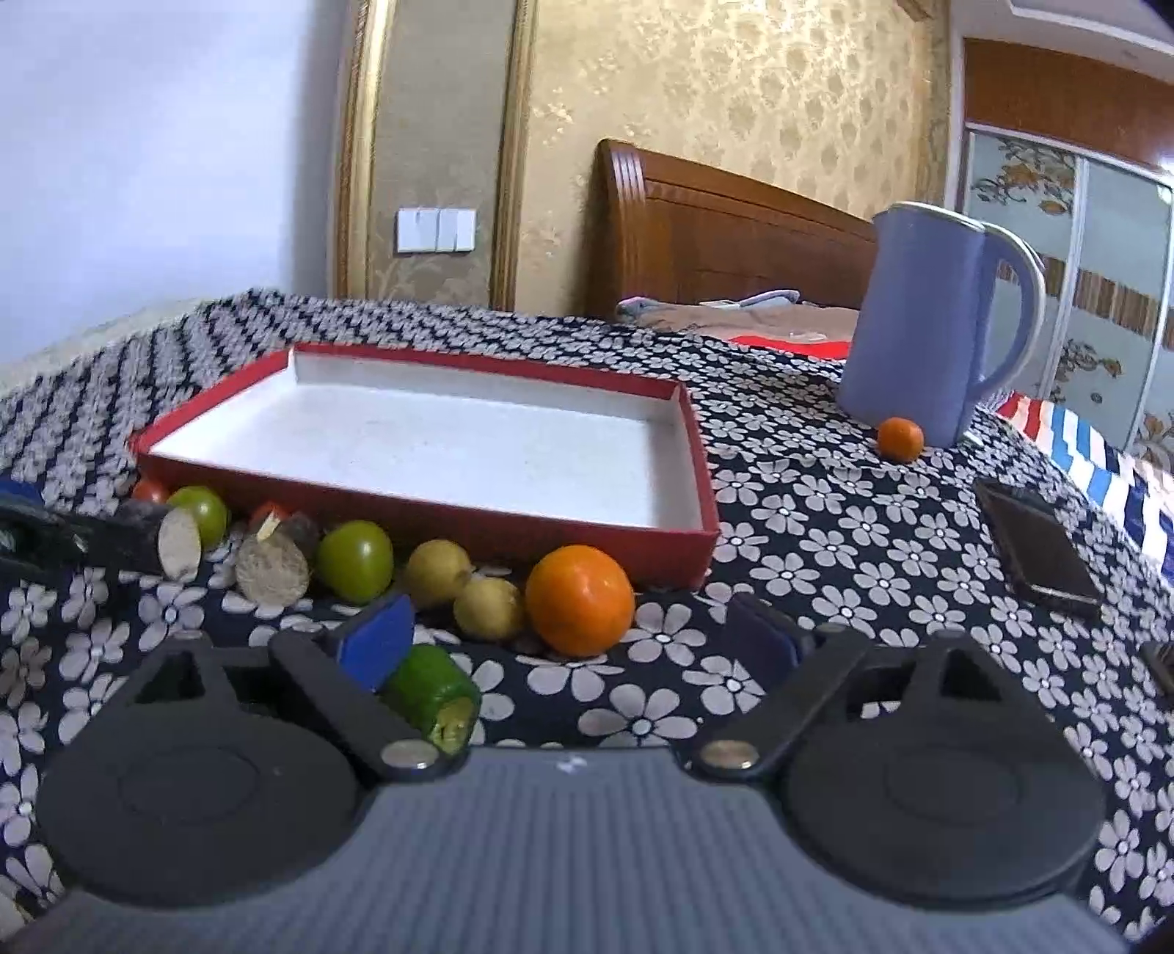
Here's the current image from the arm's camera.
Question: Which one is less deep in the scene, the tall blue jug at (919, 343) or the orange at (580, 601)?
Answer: the orange

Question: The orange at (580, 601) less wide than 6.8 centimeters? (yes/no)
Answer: yes

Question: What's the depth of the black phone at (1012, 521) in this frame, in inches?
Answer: around 12.2 inches

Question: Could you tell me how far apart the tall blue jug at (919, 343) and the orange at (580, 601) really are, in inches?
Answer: around 17.4 inches

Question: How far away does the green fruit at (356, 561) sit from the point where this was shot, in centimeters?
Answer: around 21.1 centimeters

